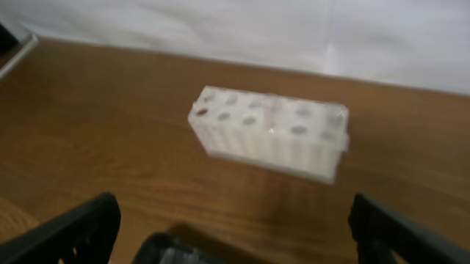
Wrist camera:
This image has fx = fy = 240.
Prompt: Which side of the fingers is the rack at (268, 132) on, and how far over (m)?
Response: Right: 0.035 m.

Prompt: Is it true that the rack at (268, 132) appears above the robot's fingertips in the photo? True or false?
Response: True.

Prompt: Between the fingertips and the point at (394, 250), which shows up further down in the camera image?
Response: The point at (394, 250).

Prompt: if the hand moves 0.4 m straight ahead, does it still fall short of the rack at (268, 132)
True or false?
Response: False.

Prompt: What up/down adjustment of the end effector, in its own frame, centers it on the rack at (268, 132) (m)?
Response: Down: 0.051 m.

